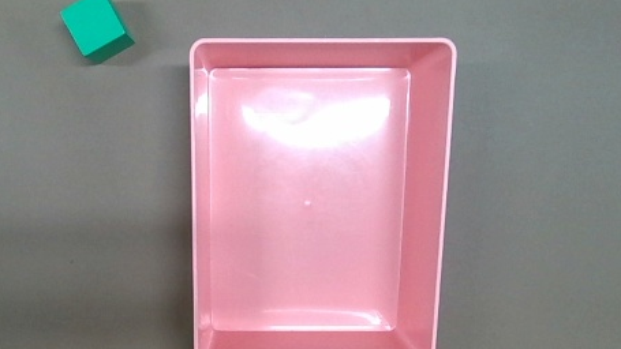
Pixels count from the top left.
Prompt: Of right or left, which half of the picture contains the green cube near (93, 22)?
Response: left

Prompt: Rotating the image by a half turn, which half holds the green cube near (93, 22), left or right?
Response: right

